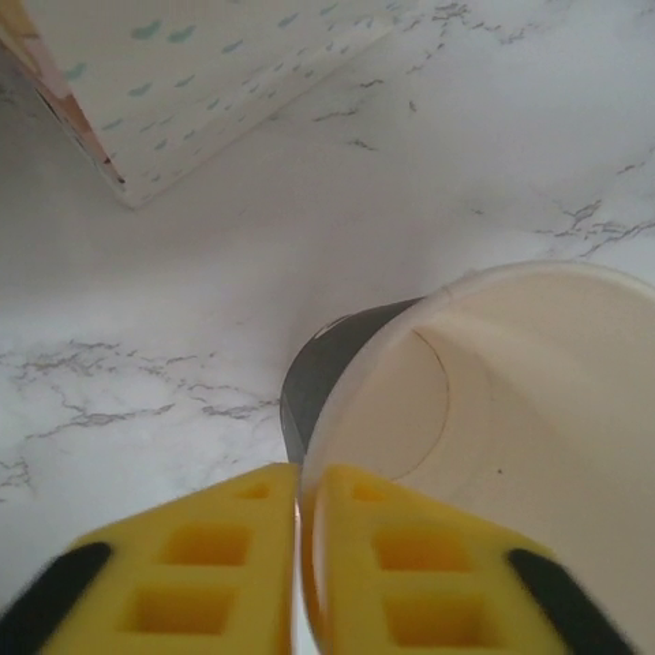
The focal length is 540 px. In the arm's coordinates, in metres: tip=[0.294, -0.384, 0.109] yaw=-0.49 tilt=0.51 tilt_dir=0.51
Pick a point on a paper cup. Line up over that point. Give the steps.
Paper cup: pixel (549, 399)
Spot straight below the gripper: (312, 491)
Gap right in the picture ≈ 0.071 m
Gap up in the picture ≈ 0.006 m
Picture right, in the arm's axes = (cos(yaw), sin(yaw)) = (cos(-0.49), sin(-0.49)) = (0.882, -0.471)
Picture up, in the arm's axes = (-sin(yaw), cos(yaw)) = (0.471, 0.882)
Move = gap right × picture right + gap up × picture up = 0.071 × (0.882, -0.471) + 0.006 × (0.471, 0.882) = (0.065, -0.028) m
Target = tip + move = (0.294, -0.384) + (0.065, -0.028) = (0.359, -0.412) m
Length of the move = √(0.065² + (-0.028)²) = 0.071 m
Lined up to begin with (within 0.02 m)? 0.071 ≥ 0.02, so no
